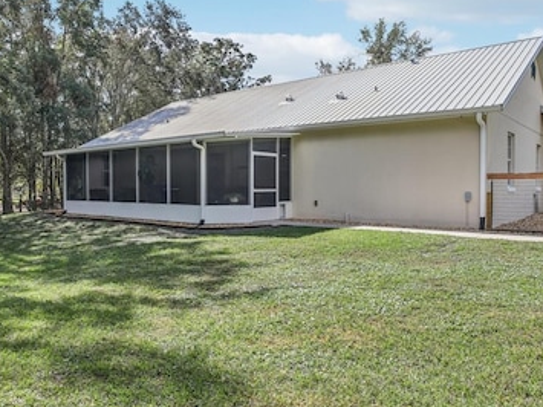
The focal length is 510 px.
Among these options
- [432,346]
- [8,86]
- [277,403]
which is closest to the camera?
[277,403]

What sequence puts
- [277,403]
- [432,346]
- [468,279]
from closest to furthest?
[277,403] < [432,346] < [468,279]

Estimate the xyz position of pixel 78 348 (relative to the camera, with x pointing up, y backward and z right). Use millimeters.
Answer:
(-1190, -4176, -1591)

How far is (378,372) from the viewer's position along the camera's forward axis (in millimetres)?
3732

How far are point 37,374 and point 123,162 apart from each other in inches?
512

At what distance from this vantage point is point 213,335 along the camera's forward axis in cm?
449

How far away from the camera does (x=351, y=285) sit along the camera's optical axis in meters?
6.23

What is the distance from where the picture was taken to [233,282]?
262 inches

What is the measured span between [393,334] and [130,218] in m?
12.4

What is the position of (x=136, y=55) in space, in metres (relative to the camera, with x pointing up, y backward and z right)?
(8.91, -30.43, -8.14)

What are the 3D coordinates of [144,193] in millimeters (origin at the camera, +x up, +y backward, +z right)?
(304, -15262, -3833)

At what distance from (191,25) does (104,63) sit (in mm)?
6605

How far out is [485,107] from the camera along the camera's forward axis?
10.6 meters

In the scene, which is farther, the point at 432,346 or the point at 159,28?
the point at 159,28

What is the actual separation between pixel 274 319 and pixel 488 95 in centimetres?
849

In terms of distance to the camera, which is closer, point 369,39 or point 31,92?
point 31,92

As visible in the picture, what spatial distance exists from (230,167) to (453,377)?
10204mm

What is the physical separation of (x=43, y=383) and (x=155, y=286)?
2.99 m

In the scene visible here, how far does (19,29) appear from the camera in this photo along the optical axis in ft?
74.4

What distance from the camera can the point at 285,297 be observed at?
18.9ft

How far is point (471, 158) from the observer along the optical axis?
11.4 m

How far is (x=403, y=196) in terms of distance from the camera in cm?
1244

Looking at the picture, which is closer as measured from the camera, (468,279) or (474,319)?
(474,319)
